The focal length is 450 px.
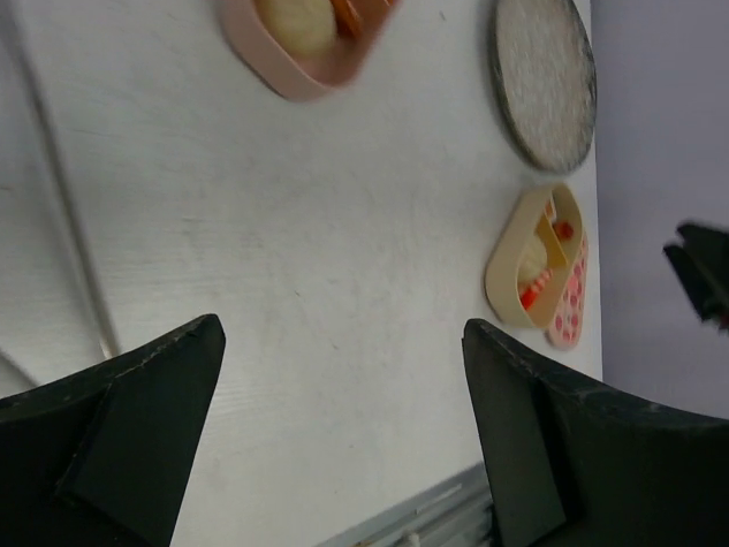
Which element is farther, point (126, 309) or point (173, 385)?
point (126, 309)

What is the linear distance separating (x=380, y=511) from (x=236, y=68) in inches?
14.98

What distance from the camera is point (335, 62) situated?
1.185 feet

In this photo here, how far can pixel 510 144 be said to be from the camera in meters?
0.553

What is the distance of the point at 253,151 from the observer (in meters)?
0.322

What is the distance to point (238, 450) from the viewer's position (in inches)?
12.22

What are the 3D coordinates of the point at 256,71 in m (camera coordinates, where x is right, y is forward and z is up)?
(-0.078, 0.324, 0.145)

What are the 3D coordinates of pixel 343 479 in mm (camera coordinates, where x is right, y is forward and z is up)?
(-17, 372, -171)

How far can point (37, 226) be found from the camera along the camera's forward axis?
236mm

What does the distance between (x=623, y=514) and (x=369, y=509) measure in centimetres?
37.1

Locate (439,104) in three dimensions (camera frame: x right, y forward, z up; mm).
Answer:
(76, 463, 173)

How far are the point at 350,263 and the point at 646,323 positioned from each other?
1.919 feet

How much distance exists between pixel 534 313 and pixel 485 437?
1.466 ft

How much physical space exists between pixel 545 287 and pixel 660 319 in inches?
11.44

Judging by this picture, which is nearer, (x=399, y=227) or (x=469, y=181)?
(x=399, y=227)

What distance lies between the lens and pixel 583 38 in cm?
66.1

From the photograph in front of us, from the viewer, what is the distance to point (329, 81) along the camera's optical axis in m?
0.340

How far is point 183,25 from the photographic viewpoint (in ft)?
0.947

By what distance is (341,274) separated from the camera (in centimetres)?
37.4

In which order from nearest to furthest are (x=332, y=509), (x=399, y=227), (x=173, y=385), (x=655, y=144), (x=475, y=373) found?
(x=173, y=385) < (x=475, y=373) < (x=332, y=509) < (x=399, y=227) < (x=655, y=144)

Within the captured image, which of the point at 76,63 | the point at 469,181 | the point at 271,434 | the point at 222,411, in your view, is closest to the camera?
the point at 76,63

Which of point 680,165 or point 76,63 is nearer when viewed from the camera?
point 76,63

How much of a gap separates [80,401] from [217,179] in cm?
24.7
